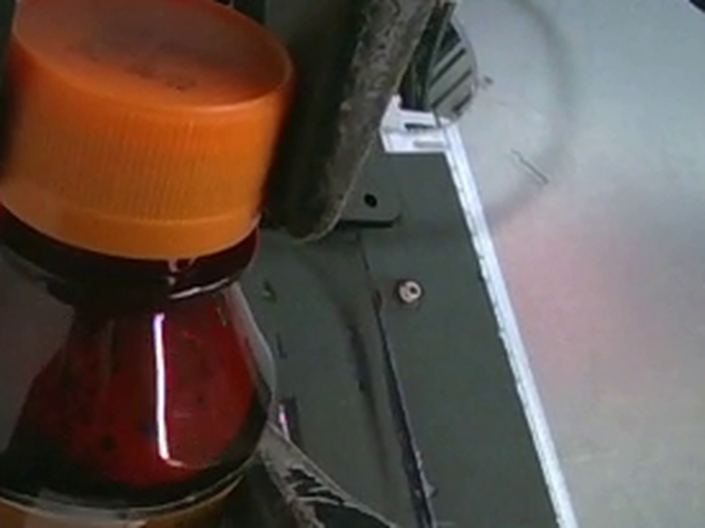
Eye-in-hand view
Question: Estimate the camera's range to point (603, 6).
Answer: 63.2 centimetres

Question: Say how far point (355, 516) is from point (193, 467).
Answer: 1.8 centimetres

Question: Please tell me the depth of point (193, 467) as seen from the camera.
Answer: 11.3 centimetres

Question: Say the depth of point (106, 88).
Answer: 9.4 centimetres

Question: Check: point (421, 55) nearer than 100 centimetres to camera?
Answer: yep

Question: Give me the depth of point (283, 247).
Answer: 44.8 centimetres

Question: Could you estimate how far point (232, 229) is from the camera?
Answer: 10.6 centimetres

